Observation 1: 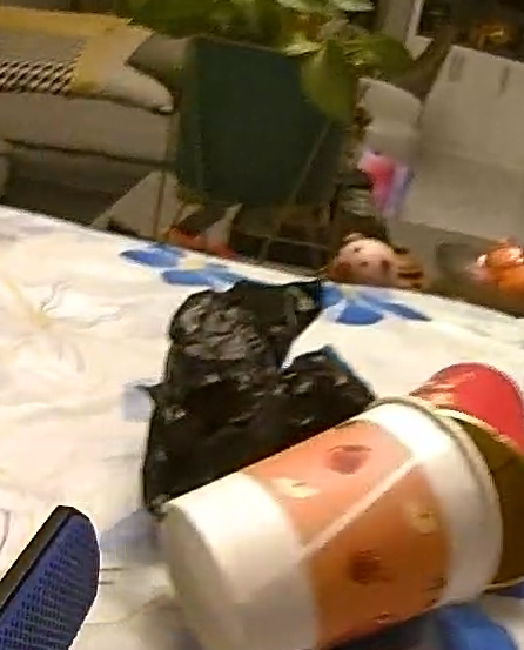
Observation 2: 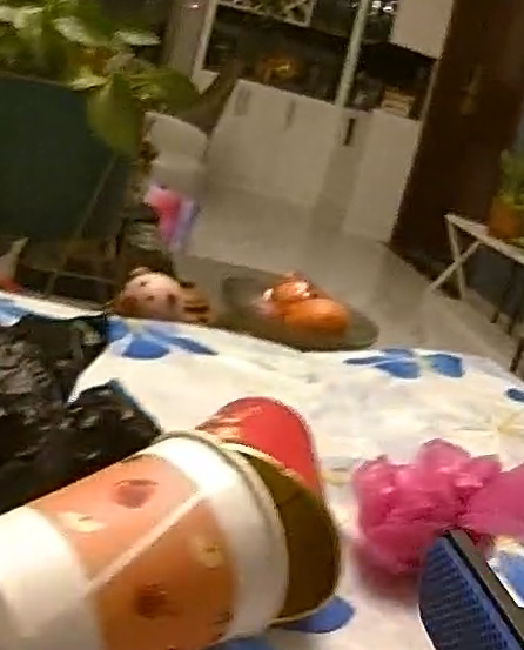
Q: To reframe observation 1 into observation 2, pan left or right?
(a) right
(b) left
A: (a) right
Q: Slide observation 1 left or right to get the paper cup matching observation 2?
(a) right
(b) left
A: (b) left
